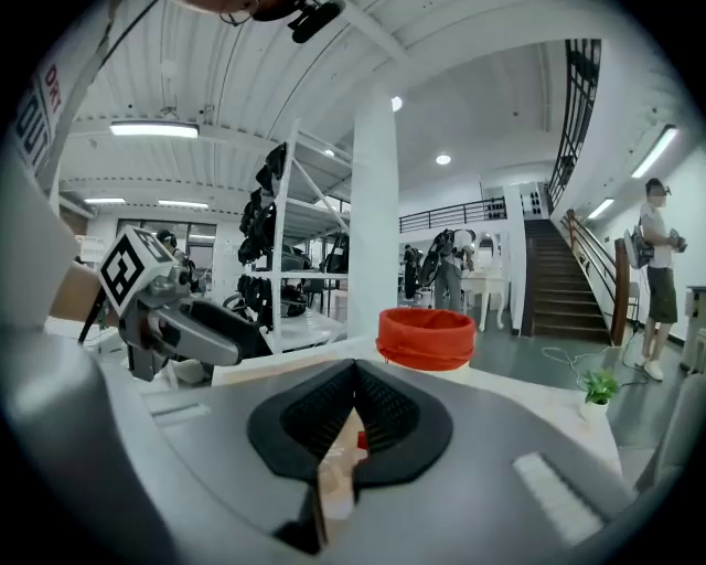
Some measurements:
Question: Estimate depth: the container seen at (425, 337). Report lengths in meters.
Answer: roughly 0.222 meters

Question: Does pixel (236, 162) appear deeper in the image than pixel (360, 255)?
Answer: yes

Question: Can you tell how far pixel (354, 226) is from the camera (meters)?
Answer: roughly 1.025 meters

Question: Pixel (300, 270): more than 0.6 meters from the lens or not?
Answer: yes

Question: What's farther from the viewpoint: pixel (265, 177) or pixel (487, 148)?
Answer: pixel (487, 148)

Question: Can you tell how far pixel (469, 153) is from the camera (meters)?
Answer: roughly 4.128 meters

Question: Quick check: how far is pixel (360, 255) from the container seen at (425, 337) (meters)?
Answer: roughly 0.808 meters

Question: What's the 3D distance pixel (354, 226) to pixel (265, 177) (meters)?
Answer: roughly 0.710 meters

